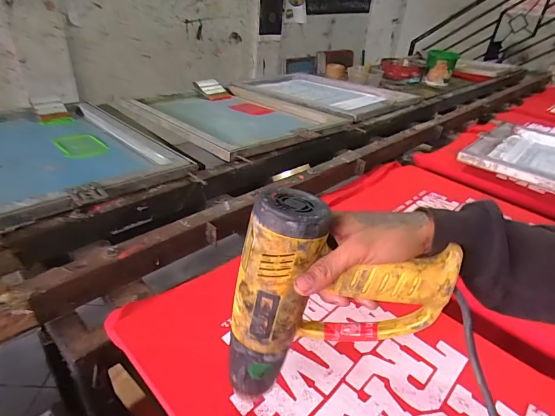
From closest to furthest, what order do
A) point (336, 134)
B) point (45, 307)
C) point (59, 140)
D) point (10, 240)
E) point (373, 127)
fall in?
1. point (45, 307)
2. point (10, 240)
3. point (59, 140)
4. point (336, 134)
5. point (373, 127)

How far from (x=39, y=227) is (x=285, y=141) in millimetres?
575

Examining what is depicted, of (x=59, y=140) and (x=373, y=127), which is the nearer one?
(x=59, y=140)

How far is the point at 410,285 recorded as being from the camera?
1.042 ft

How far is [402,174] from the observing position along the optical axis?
99.5 cm

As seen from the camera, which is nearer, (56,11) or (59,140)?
(59,140)

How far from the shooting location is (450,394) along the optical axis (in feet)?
1.521

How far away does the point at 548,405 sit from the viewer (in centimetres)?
49.9

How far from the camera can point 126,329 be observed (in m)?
0.493

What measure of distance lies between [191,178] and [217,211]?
0.133 m

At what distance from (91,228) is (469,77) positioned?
196.9 centimetres

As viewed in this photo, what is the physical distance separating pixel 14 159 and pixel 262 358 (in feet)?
2.463

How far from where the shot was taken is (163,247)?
614 millimetres

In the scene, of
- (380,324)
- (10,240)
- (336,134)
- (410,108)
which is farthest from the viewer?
(410,108)

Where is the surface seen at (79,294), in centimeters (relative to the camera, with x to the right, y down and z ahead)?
(-28.7, 12.6, 52.5)

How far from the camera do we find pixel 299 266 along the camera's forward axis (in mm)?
313

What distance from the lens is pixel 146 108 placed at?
112.7 cm

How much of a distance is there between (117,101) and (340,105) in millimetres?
779

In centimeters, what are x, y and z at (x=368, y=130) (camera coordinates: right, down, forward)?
(29.6, -25.2, 117.6)

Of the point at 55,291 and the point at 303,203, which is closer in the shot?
the point at 303,203

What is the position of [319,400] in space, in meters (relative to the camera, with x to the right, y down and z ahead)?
(0.052, 0.236, 0.445)

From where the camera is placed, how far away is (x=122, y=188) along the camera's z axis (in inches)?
27.29

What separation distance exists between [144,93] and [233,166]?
2.001 metres
